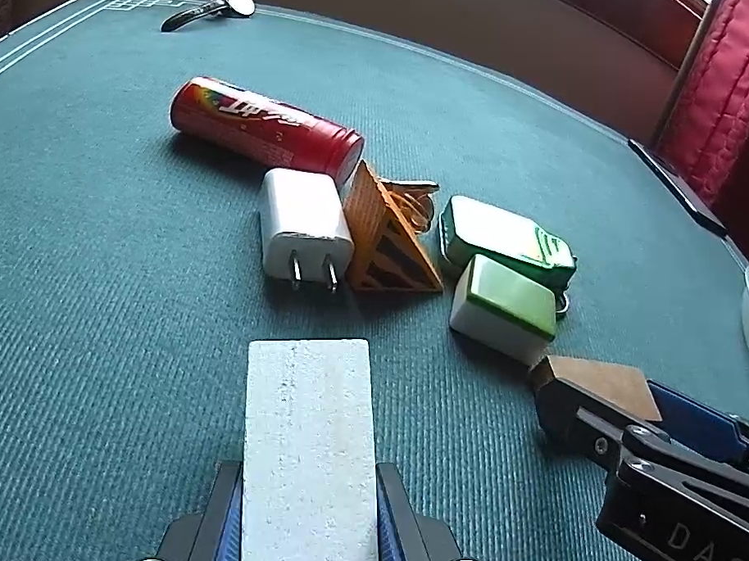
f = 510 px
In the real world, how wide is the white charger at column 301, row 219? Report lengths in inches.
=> 1.2in
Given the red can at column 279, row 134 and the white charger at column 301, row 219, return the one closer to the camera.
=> the white charger
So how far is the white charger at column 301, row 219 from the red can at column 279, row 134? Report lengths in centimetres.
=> 6.2cm
